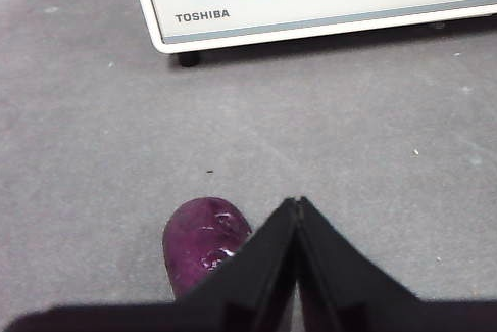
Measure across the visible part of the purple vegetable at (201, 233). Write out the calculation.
True size ≈ 4.0 cm
Opposite edges: (165, 263), (235, 207)
Size in the image = sqrt((235 - 165)^2 + (263 - 207)^2) = 90 px
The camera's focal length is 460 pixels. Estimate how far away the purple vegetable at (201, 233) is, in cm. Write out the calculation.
Depth = focal length * true size / size in the image = 460 * 4.0 / 90 = 20.4 cm
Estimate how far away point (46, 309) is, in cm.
23.3
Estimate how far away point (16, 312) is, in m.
0.232
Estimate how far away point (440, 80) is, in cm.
36.3
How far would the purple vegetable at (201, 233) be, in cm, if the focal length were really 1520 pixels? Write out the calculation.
Depth = focal length * true size / size in the image = 1520 * 4.0 / 90 = 67.6 cm
